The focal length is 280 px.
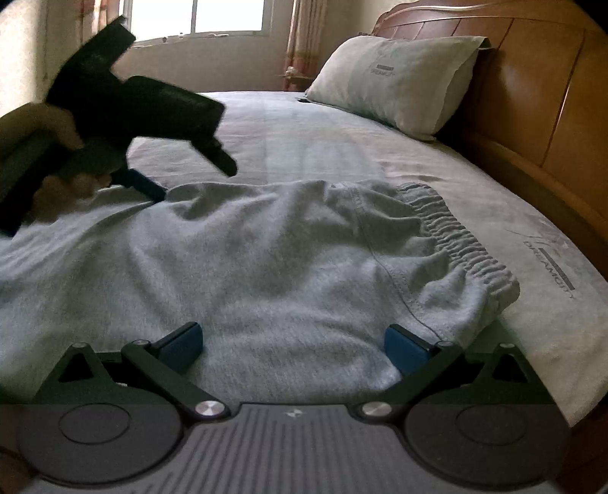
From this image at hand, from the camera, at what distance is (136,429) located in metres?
0.04

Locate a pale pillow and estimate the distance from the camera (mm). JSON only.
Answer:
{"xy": [399, 83], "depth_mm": 599}

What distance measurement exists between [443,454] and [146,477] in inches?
2.17

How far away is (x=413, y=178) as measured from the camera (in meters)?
0.39

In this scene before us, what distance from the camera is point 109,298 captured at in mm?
161

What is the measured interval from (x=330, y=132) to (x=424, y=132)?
0.830 ft

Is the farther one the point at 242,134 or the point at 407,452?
the point at 242,134

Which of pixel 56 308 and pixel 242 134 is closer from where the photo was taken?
pixel 56 308

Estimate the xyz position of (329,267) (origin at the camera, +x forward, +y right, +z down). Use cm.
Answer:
(19.4, 2.5, 0.5)

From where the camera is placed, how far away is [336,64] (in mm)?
845

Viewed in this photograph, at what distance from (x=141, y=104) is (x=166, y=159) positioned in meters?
0.28

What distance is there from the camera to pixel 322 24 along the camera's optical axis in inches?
71.08

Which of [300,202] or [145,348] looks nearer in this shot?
[145,348]

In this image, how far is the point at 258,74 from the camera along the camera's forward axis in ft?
6.99

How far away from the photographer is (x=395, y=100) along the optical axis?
626mm

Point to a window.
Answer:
(198,16)

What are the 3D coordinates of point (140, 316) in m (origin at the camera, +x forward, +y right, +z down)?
(0.152, -0.093, 0.035)

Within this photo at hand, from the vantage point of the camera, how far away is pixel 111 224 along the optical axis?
227mm

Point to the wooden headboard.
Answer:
(532, 95)

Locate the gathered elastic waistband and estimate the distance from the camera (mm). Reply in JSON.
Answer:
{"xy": [467, 243], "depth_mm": 182}

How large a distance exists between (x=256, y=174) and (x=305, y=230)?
165mm
